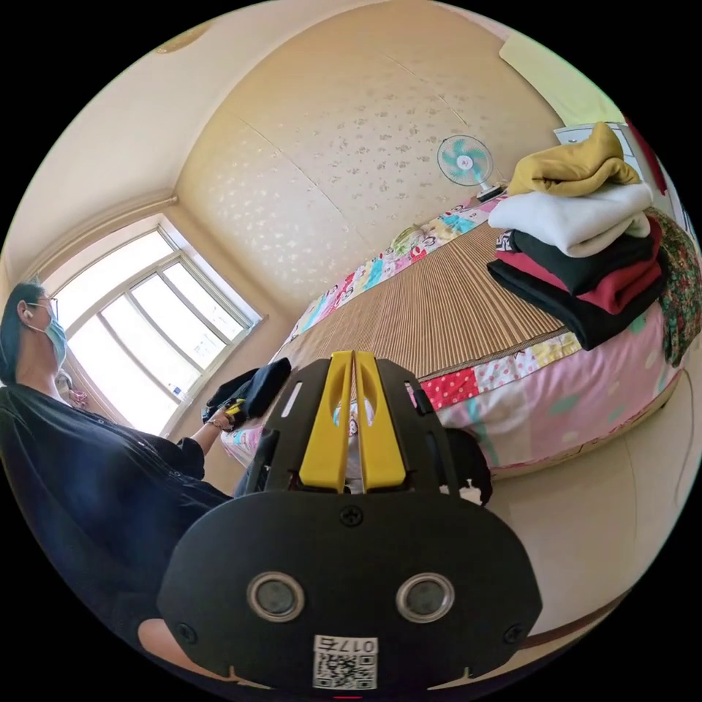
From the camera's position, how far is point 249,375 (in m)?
1.220

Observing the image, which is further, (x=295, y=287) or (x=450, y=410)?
(x=295, y=287)

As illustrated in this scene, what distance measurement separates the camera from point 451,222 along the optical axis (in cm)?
105.4

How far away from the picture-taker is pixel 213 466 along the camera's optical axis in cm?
134.6

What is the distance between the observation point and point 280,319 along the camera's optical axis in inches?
97.65

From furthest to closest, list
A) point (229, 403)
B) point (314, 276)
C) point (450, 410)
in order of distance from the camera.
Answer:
point (314, 276), point (229, 403), point (450, 410)

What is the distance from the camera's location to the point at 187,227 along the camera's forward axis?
70.62 inches

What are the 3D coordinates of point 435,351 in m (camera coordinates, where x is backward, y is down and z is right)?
(-0.429, -0.017, 0.196)

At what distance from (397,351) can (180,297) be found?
244.6 centimetres

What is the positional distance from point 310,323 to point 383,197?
1242 millimetres

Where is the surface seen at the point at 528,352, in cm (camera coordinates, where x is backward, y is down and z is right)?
(-25.2, -1.0, 29.0)

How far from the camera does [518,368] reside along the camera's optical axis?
10.00 inches

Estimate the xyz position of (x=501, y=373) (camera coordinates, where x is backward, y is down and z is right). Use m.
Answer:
(-0.277, 0.023, 0.250)

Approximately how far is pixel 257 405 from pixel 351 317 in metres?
0.650

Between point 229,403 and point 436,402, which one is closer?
point 436,402

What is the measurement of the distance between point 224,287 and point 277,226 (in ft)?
3.188

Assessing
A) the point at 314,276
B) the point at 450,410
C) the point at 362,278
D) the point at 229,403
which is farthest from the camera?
the point at 314,276

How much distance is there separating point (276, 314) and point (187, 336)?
1.096m

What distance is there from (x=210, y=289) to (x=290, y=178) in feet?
5.171

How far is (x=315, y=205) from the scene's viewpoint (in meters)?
1.565

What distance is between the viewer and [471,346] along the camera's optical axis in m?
0.362

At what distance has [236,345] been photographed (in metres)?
1.983

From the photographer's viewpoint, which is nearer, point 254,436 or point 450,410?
point 450,410
